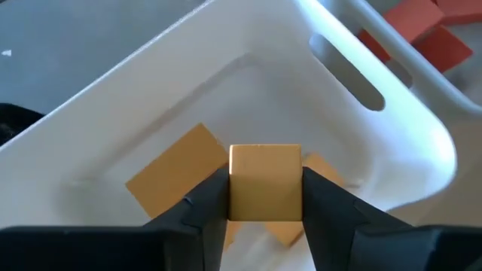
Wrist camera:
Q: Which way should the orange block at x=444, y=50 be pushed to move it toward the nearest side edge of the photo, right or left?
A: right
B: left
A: A
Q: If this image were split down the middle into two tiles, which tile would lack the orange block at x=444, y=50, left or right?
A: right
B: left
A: B
